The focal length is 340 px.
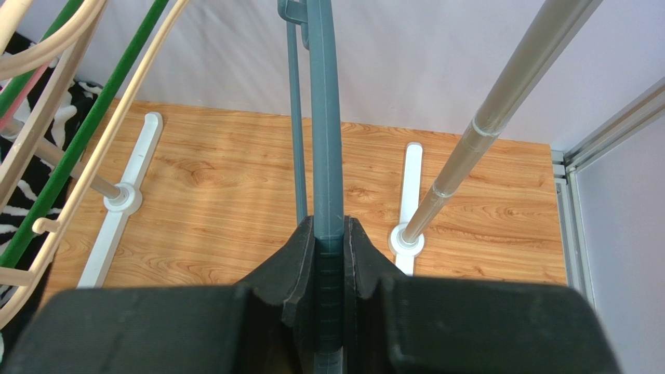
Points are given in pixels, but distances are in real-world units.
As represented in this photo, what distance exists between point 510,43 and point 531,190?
0.286m

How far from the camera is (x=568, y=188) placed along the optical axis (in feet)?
2.110

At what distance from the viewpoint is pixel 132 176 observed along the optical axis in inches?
24.78

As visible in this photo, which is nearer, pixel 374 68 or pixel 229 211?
pixel 374 68

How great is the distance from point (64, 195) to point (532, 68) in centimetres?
76.2

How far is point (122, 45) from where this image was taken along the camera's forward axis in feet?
1.905

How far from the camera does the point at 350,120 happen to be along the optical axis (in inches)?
26.59

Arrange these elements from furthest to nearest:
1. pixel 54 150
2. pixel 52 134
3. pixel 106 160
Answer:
pixel 106 160, pixel 52 134, pixel 54 150

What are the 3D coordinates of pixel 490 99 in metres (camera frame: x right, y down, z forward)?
(0.102, -0.054, 0.210)

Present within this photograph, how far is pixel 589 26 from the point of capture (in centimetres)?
41.0

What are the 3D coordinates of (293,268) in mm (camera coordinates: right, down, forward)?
(-9, 22, 88)

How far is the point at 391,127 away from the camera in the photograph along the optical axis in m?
0.673

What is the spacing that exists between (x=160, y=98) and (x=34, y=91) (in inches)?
8.00

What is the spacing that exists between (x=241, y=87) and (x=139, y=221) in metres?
0.313

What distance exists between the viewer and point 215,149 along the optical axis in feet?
2.195

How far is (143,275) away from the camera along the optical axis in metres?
0.575

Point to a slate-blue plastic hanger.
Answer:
(324, 117)
